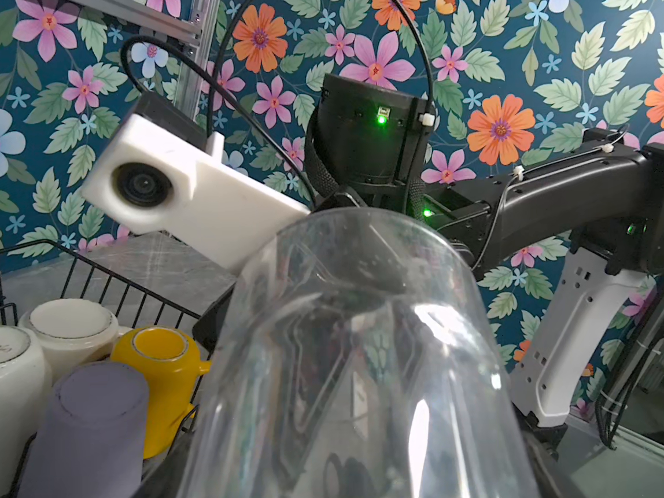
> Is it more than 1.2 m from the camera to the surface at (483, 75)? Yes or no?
No
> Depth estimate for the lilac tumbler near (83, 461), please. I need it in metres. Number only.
0.281
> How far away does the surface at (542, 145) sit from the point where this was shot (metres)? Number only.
0.674
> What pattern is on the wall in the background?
It has a pattern of colourful flowers and green leaves on a dark blue background.
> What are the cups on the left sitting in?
They are sitting in a black wire rack or basket.
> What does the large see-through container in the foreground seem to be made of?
Clear plastic or glass
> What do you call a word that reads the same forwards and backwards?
A palindrome
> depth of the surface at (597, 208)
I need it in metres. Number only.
0.315
